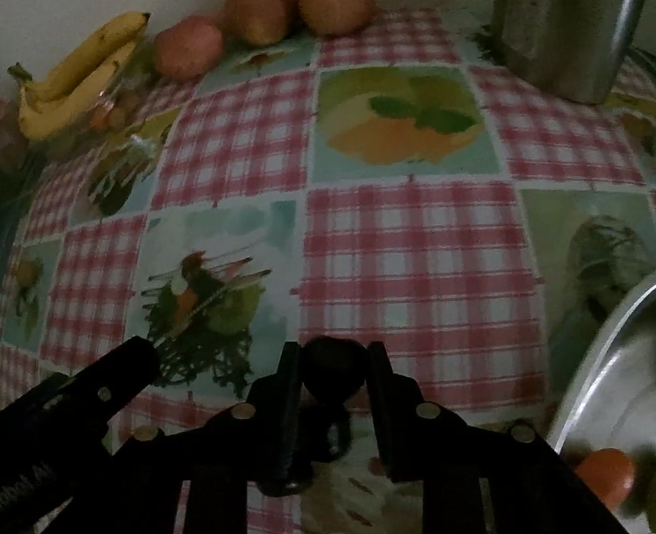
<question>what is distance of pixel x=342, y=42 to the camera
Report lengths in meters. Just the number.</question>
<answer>0.243</answer>
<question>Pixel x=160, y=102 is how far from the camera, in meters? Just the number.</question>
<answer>0.271</answer>
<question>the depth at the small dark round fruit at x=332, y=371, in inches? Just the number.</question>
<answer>4.3</answer>
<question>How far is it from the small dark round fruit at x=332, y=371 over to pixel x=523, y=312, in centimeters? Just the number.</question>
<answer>10.1</answer>
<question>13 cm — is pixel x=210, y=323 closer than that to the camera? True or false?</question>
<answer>false</answer>
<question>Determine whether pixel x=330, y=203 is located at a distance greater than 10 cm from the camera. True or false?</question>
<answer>true</answer>
